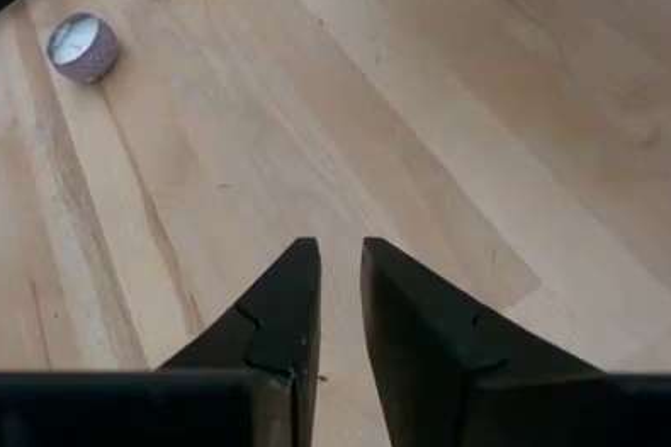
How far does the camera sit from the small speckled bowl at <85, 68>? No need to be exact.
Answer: 0.49 m
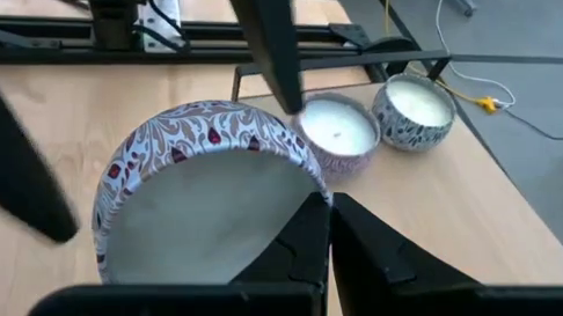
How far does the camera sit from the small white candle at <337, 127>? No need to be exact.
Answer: 0.25 m
